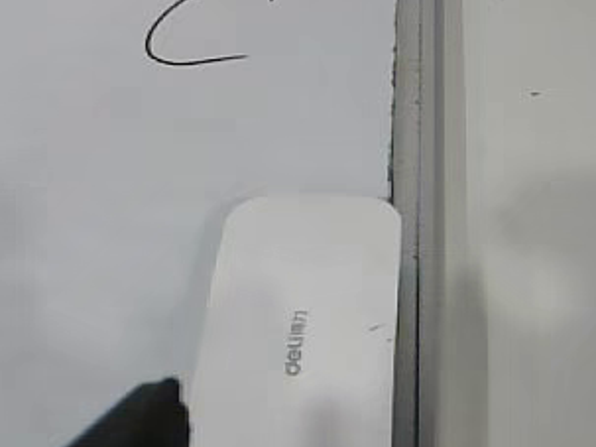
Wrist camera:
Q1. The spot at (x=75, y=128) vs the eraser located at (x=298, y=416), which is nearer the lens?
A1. eraser located at (x=298, y=416)

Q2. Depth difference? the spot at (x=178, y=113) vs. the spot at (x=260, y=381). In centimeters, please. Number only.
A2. 11.5

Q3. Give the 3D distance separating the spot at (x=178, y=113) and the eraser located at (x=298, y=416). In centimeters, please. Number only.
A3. 16.7

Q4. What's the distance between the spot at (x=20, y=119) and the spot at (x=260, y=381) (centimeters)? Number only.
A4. 18.2

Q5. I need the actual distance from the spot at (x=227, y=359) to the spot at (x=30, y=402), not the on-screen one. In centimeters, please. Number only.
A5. 7.8

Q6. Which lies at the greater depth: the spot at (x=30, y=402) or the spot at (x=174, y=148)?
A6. spot at (x=174, y=148)

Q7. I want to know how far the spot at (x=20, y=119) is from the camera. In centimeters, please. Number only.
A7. 41.6

